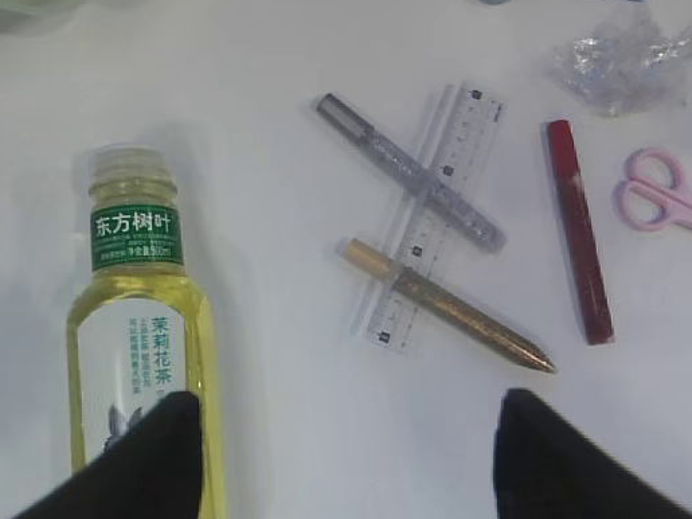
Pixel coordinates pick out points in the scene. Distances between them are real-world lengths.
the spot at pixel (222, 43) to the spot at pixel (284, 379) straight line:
19 cm
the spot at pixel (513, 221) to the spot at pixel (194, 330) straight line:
20 cm
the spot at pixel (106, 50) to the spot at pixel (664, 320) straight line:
35 cm
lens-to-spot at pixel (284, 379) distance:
34 cm
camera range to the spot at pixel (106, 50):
36 cm
